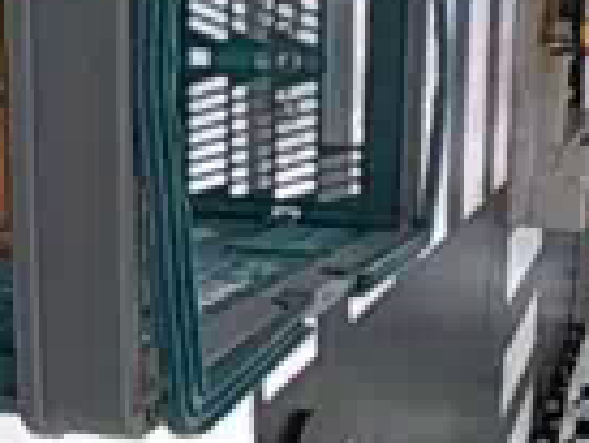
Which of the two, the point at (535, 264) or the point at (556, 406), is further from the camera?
The point at (556, 406)
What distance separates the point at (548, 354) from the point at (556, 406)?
0.60 m
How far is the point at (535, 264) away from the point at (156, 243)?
8.11 m
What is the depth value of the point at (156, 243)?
0.25 m
